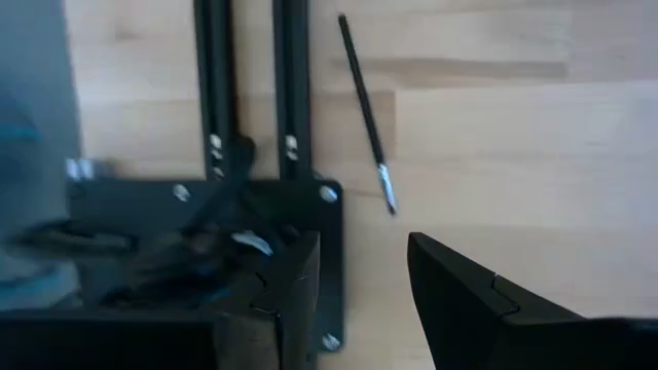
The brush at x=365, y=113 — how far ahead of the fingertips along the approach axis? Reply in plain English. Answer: Measured along the approach axis, the fingertips are short of the brush at x=365, y=113 by 13.8 cm.
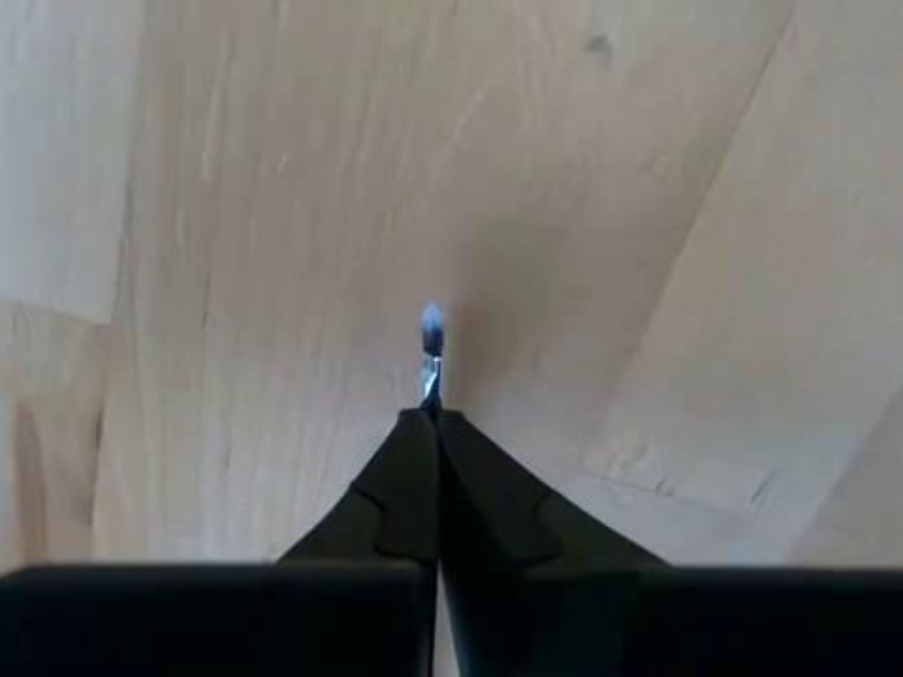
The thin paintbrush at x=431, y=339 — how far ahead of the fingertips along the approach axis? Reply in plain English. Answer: Measured along the approach axis, the fingertips are short of the thin paintbrush at x=431, y=339 by 0.7 cm.
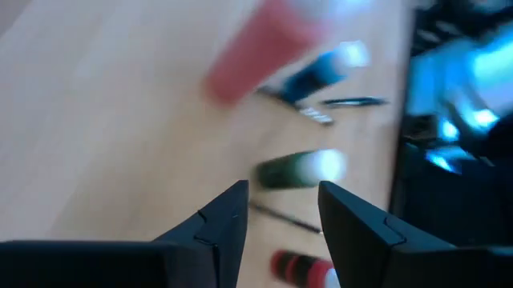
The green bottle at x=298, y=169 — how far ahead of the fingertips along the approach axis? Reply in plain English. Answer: Measured along the approach axis, the fingertips are short of the green bottle at x=298, y=169 by 10.1 cm.
